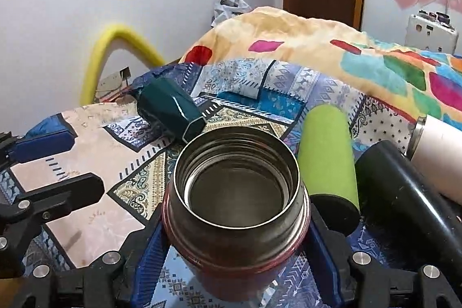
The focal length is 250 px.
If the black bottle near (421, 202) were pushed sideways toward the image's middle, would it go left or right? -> left
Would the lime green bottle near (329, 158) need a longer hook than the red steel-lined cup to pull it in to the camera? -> yes
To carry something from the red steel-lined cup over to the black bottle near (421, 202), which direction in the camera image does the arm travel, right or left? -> right
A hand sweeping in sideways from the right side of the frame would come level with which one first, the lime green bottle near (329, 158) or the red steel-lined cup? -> the lime green bottle
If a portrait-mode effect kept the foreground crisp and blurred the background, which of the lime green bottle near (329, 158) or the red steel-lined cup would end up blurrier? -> the lime green bottle
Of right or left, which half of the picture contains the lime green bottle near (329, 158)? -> right
